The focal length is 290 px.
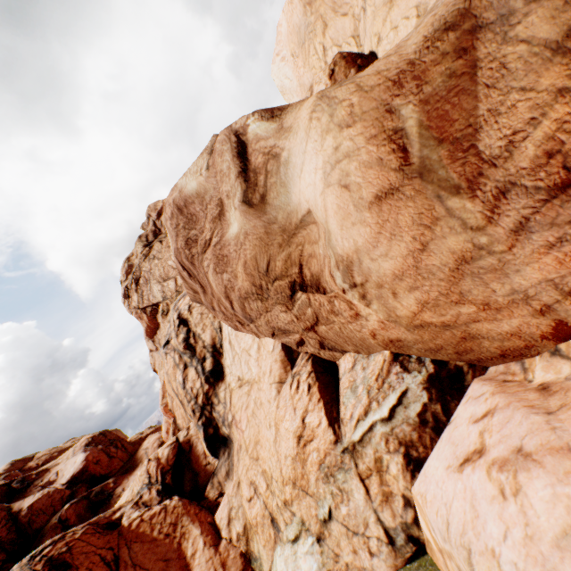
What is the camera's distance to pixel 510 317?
545cm

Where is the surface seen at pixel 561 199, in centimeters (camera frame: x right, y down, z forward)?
(413, -129, 427)

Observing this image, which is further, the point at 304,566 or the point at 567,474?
the point at 304,566

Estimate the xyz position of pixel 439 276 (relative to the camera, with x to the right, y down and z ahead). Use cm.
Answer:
(304, -19, 565)

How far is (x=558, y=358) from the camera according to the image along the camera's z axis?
5352 mm

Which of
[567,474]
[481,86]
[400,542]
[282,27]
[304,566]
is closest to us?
[567,474]

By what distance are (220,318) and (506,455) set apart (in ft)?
37.3

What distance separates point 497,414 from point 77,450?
65226 millimetres

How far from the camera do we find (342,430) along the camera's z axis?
25.0ft

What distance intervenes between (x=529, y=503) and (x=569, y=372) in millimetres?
2621

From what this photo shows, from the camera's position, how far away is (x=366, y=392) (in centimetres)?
761

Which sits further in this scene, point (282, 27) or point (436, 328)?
point (282, 27)

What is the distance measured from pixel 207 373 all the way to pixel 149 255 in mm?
23978

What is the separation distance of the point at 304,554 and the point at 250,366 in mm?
6547

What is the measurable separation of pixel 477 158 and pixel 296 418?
7.99 meters

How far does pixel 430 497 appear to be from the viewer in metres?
5.56

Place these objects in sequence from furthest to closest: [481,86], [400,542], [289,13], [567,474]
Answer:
1. [289,13]
2. [400,542]
3. [481,86]
4. [567,474]

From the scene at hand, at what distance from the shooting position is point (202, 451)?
1412cm

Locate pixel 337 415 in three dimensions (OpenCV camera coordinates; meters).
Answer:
(1.47, 3.66, 8.04)

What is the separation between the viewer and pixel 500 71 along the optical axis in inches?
199

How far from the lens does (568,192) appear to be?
4.22m

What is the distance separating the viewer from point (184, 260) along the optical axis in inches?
525

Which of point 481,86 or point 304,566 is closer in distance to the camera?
point 481,86
